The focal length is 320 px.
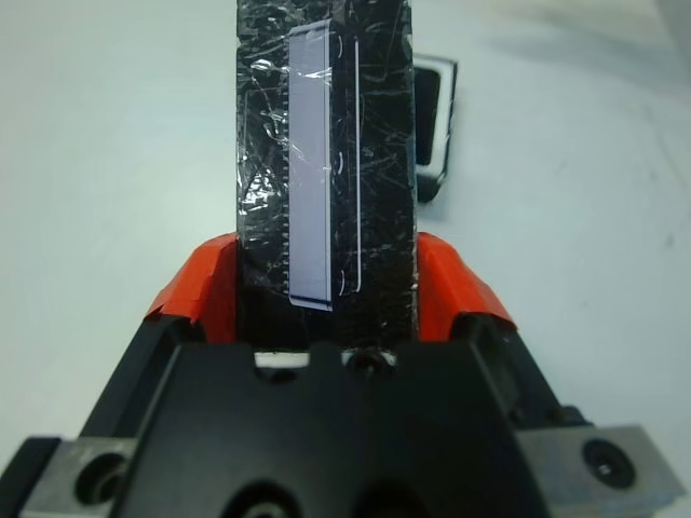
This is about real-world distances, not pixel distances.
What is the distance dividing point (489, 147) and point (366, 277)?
0.170m

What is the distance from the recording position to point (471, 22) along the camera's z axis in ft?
0.949

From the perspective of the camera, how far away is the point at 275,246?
0.112 m

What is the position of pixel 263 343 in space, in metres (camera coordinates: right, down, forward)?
(-0.021, 0.024, 0.111)

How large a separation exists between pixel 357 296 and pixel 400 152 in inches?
1.96

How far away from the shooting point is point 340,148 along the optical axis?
0.109 metres

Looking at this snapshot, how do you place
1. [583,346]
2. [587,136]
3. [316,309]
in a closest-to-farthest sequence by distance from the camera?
1. [316,309]
2. [583,346]
3. [587,136]

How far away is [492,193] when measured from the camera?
0.657ft

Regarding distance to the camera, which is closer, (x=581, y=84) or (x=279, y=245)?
(x=279, y=245)

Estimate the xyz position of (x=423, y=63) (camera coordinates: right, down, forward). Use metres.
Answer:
(0.063, -0.135, 0.209)

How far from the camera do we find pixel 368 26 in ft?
0.360

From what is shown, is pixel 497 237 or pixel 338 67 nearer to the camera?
pixel 338 67

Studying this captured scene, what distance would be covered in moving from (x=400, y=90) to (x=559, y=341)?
0.459 feet

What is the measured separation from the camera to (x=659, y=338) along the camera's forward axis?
0.521 ft

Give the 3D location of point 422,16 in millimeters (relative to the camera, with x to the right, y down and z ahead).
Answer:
(87, -232, 291)

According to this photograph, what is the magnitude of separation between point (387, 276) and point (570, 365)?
0.115m

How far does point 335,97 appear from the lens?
10.9 centimetres

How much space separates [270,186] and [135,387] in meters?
0.075

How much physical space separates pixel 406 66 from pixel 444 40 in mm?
222

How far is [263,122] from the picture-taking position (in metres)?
0.114

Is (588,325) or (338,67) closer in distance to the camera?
(338,67)

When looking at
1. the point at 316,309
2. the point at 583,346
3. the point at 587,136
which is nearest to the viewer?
the point at 316,309

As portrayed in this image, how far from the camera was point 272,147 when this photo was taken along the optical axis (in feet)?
0.372
